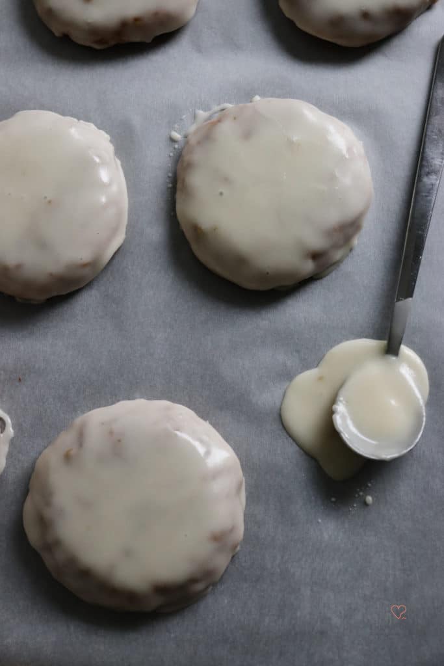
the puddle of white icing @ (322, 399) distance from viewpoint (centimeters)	40.2
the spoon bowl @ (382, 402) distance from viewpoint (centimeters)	39.3
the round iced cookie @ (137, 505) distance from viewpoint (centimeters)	38.3
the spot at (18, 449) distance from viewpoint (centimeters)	40.5
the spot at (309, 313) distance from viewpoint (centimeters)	41.5
